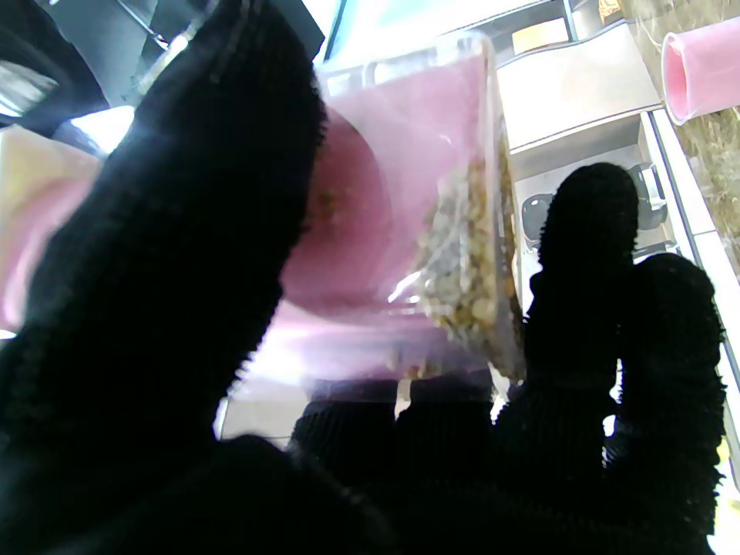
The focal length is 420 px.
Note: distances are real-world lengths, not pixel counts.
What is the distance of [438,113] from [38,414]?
0.249 ft

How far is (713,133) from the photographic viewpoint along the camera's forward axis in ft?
1.42

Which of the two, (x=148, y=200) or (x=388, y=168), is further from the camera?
(x=388, y=168)

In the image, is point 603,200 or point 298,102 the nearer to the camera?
point 298,102

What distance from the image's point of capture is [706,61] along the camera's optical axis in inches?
10.39

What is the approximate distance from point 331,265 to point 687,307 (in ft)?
0.24

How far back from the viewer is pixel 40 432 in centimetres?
5.0

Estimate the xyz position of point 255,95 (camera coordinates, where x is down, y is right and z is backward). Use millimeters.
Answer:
(-24, -15, -59)

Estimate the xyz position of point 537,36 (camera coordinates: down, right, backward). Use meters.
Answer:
(-0.558, 0.388, -0.944)

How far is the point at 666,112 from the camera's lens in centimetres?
70.7

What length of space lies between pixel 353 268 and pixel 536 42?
1084mm

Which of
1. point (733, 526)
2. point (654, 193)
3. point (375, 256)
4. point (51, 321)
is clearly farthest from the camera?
point (654, 193)

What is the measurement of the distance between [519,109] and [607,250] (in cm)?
90.0

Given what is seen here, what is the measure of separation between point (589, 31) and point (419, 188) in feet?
3.50

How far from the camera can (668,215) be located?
2.161 feet

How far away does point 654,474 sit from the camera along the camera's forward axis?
0.08 metres

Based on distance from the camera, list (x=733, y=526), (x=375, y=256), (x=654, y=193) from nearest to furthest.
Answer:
(x=375, y=256) < (x=733, y=526) < (x=654, y=193)

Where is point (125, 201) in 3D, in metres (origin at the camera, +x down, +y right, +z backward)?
(-0.009, -0.029, -0.054)

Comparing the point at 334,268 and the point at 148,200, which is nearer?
the point at 148,200

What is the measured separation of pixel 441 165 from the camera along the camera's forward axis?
79mm

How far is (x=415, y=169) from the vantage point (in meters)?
0.08

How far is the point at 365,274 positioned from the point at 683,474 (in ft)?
0.26

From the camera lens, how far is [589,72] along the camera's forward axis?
0.84 meters
